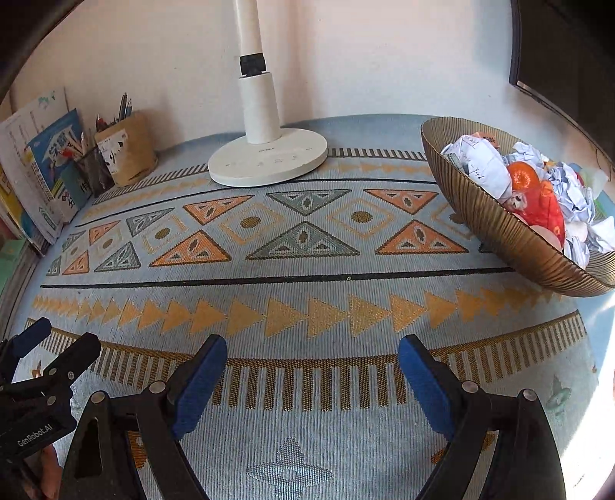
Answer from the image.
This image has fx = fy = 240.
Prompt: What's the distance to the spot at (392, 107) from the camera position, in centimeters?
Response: 29.9 cm

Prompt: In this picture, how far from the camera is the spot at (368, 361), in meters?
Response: 0.127 m

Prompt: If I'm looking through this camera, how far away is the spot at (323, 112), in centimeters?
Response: 31.8 cm

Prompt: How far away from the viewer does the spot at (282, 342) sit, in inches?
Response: 5.4 in

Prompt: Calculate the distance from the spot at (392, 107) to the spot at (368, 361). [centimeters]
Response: 37.7 cm

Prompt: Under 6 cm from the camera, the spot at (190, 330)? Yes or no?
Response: no

